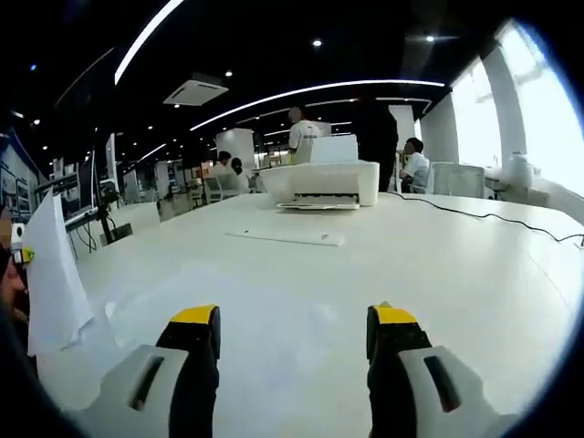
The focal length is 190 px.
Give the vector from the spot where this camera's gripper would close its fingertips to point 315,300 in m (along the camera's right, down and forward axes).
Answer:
(0.015, 0.037, 0.083)

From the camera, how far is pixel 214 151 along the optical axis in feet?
16.936

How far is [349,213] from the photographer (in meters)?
0.560

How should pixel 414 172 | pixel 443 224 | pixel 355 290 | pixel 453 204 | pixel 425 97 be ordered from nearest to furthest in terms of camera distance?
pixel 355 290 → pixel 443 224 → pixel 453 204 → pixel 414 172 → pixel 425 97

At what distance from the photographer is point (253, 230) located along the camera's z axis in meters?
0.489

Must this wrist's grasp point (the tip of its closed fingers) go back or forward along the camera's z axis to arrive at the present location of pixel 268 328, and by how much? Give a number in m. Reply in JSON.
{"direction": "forward", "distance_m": 0.045}

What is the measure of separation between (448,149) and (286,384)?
17.148ft

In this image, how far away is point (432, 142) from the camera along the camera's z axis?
13.286 ft

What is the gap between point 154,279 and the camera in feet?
0.869

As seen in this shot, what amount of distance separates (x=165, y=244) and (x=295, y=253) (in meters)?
0.367

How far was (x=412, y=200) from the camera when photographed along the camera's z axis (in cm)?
66.8

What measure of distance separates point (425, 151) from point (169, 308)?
6373mm

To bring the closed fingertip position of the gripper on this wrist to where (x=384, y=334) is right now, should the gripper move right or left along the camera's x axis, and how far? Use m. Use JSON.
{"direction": "right", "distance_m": 0.030}

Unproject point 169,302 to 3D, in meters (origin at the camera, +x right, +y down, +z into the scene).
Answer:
(-0.172, 0.112, 0.209)

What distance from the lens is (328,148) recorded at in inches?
34.03

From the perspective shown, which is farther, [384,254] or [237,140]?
[237,140]

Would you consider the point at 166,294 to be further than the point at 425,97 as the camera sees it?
No

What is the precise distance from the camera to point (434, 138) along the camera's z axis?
384.6 cm

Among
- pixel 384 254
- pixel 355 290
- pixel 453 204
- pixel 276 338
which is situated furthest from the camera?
pixel 453 204

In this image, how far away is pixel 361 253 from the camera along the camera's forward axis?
31.2 cm

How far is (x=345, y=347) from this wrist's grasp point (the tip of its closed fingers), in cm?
6.8

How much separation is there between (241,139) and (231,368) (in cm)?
598.1

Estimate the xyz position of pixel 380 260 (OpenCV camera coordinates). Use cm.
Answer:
(13.9, 6.2, 28.0)

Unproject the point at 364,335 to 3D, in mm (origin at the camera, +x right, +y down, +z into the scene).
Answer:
(67, 107, 149)

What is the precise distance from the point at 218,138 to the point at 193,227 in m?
5.519

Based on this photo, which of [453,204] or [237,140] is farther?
[237,140]

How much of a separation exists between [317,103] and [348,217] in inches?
208.14
